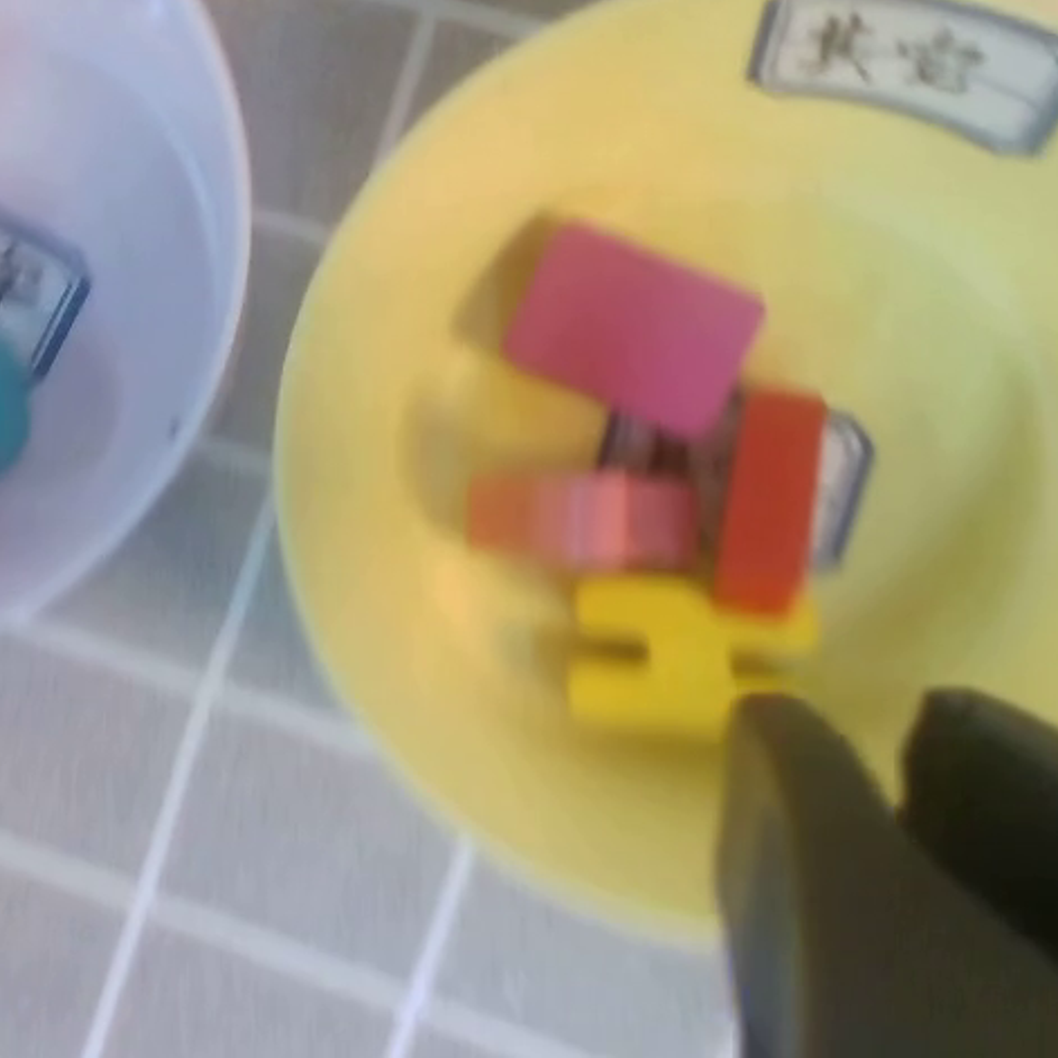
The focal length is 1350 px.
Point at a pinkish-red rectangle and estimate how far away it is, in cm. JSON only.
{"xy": [634, 326], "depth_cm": 19.7}
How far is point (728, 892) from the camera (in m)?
0.11
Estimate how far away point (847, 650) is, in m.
0.20
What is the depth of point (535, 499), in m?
0.20
